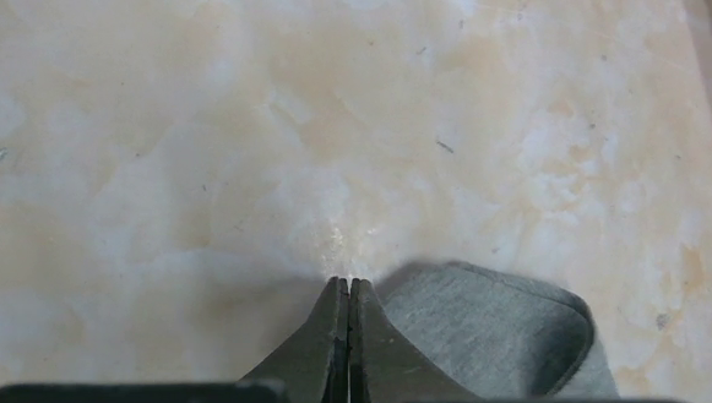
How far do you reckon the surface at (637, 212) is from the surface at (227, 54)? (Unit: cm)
It's about 16.7 cm.

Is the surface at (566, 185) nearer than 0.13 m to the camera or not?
No.

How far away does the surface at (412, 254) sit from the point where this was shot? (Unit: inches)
It's roughly 6.7 in from the lens.

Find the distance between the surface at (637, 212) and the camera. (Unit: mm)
Roughly 211 mm from the viewpoint.

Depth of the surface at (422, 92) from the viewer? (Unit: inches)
Close to 7.0 in.

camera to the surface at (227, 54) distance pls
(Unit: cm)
That's 15.4 cm.

